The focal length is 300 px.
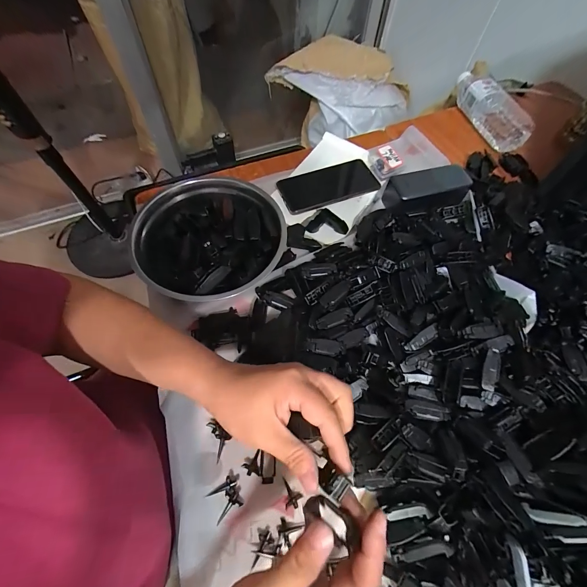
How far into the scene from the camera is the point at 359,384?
337 millimetres

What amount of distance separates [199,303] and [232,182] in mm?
191

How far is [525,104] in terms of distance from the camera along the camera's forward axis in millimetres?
658

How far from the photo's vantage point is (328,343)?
348 millimetres

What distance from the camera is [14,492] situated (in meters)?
0.165

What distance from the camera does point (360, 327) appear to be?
1.248 ft

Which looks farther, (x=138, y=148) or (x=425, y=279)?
(x=138, y=148)

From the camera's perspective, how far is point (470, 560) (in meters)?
0.278

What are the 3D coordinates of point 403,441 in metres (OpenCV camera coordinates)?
(0.115, 0.155, 0.314)

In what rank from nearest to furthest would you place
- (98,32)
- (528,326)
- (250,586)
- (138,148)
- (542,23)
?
(250,586)
(528,326)
(542,23)
(98,32)
(138,148)

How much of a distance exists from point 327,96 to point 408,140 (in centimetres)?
60.2

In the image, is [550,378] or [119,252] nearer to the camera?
[550,378]

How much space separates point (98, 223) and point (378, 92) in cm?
103.7

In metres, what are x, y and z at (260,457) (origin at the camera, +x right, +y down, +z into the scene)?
(-0.037, 0.183, 0.334)

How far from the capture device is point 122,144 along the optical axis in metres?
1.412

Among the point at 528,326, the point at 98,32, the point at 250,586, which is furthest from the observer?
the point at 98,32

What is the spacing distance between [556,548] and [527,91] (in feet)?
2.681

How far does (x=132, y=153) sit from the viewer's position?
54.97 inches

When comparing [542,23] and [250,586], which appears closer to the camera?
[250,586]

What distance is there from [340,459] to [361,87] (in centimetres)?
112.8

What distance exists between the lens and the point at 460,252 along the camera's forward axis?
40.3 cm

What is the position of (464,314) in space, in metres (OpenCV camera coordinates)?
(0.212, 0.026, 0.372)

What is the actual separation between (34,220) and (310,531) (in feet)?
4.624
